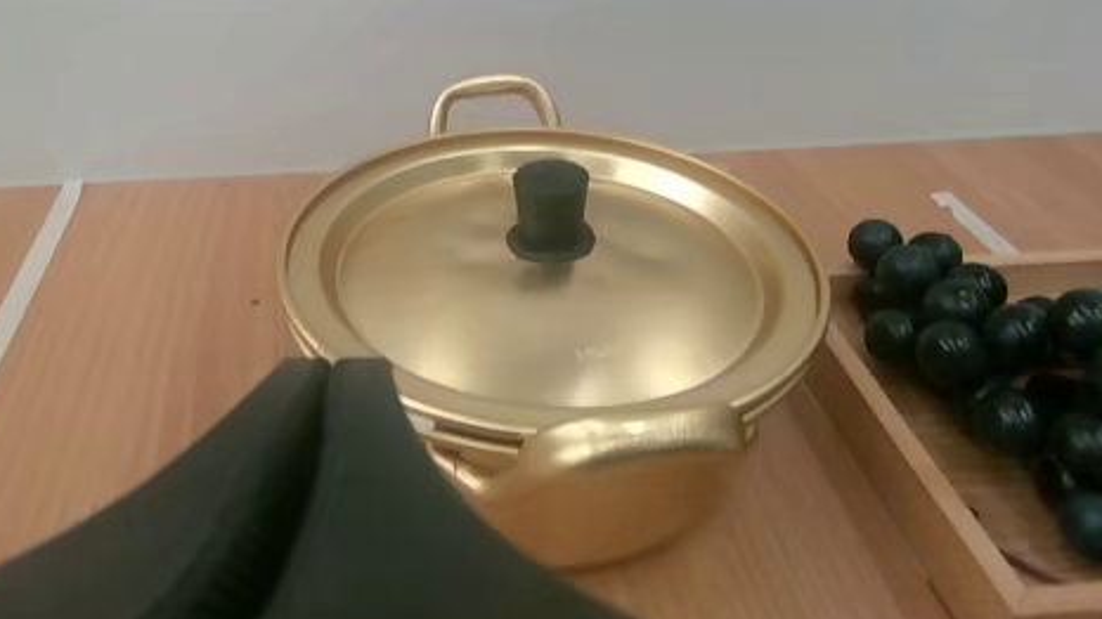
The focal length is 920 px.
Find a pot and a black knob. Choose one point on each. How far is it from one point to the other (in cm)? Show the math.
Pot: pixel (625, 499), depth ≈ 24.6 cm
Black knob: pixel (549, 211), depth ≈ 27.7 cm
Offset in the image plane ≈ 7.8 cm
Depth offset = 27.7 − 24.6 = 3.1 cm
Total distance = √(offset in the image plane² + depth offset²) = √(7.8² + 3.1²) = 8.4 cm
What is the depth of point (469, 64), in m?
0.480
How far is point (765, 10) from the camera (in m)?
0.478
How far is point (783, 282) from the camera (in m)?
0.279
